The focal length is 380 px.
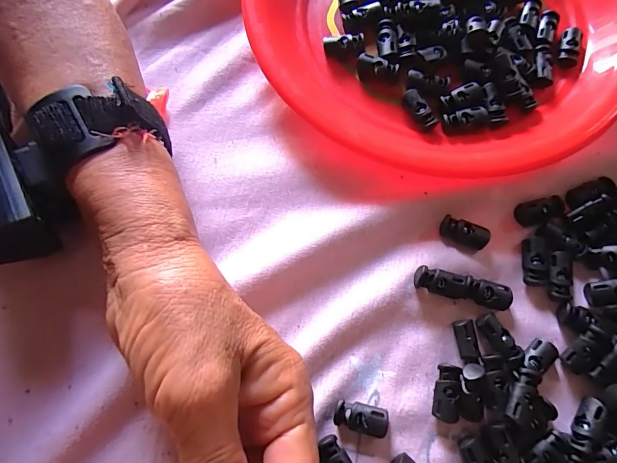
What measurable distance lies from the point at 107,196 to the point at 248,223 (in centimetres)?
7.7

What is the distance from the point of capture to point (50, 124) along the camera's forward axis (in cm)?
18.2

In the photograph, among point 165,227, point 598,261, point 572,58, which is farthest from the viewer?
point 572,58

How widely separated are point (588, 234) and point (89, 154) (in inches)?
10.61

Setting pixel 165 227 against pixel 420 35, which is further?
pixel 420 35

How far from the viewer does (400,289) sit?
0.689 ft

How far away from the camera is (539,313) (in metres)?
0.208

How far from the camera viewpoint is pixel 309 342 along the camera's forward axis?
20.9cm

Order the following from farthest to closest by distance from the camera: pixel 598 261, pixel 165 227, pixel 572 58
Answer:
pixel 572 58, pixel 598 261, pixel 165 227

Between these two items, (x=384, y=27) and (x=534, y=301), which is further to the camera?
(x=384, y=27)

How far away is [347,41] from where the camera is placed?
24.7 centimetres

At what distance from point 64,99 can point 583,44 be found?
31.1 centimetres

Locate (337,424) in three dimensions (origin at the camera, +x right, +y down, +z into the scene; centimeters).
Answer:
(1.6, 9.9, 19.9)

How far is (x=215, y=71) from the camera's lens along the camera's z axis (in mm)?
258

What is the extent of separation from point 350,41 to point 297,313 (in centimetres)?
17.8

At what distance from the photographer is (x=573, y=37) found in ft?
0.774

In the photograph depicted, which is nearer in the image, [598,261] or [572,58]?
[598,261]

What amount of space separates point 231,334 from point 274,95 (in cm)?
16.0

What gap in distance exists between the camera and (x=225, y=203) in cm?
23.4

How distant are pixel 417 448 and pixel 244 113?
0.219 meters

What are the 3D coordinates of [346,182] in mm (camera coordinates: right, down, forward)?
(24, -30, 228)

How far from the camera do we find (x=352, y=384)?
0.206m

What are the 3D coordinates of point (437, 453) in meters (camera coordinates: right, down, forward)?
(0.068, 0.114, 0.195)
